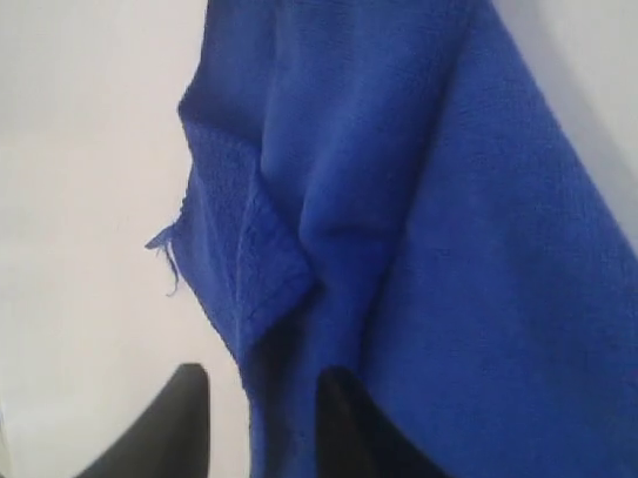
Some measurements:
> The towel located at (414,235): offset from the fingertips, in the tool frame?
40 millimetres right, 26 millimetres up, 39 millimetres forward
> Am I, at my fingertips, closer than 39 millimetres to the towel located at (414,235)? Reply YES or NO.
NO
